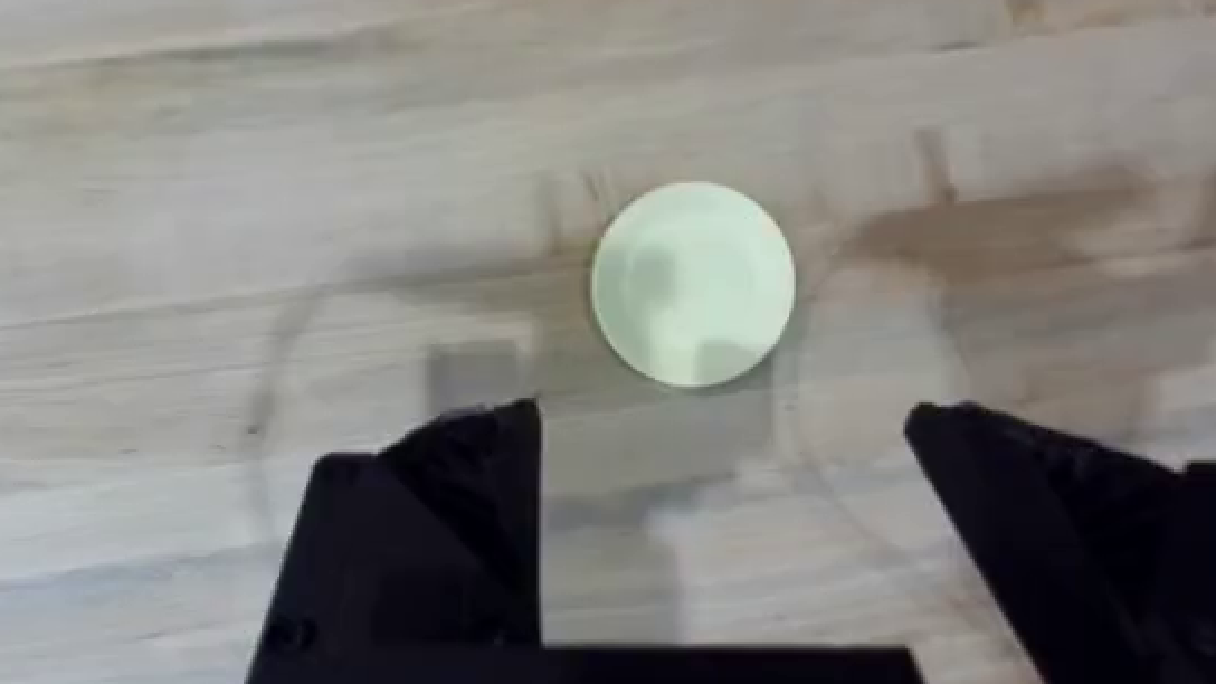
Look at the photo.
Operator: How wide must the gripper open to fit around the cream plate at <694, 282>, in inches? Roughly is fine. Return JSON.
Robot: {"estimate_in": 5}
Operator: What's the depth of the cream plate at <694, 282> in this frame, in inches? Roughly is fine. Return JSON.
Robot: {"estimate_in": 18}
